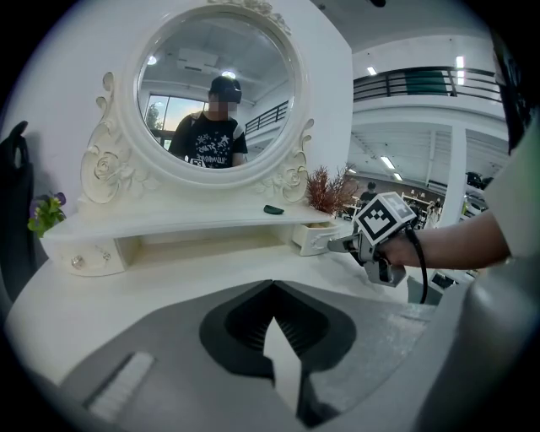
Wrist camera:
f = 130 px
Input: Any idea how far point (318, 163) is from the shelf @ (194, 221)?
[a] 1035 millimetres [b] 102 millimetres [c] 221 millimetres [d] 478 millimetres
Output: d
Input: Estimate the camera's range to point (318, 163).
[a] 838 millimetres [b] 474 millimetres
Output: b
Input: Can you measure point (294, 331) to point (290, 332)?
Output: 6 millimetres
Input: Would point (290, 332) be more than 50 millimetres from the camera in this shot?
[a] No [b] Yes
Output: b
